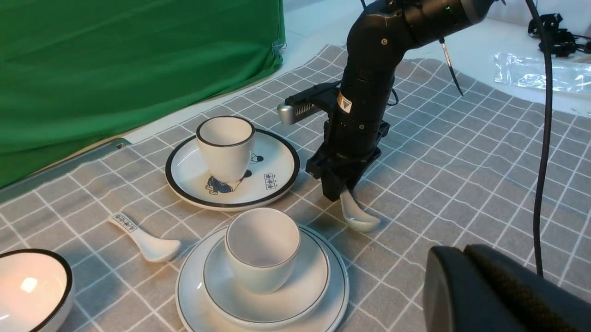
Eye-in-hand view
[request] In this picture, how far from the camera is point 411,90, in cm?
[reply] Looks like 84.1 cm.
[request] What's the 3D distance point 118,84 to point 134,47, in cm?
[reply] My estimate is 6.2 cm.
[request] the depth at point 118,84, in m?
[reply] It's about 0.654 m away.
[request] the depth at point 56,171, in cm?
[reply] That's 60.3 cm.
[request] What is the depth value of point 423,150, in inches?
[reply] Estimated at 26.7 in.
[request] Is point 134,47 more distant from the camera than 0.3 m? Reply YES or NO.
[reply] YES.
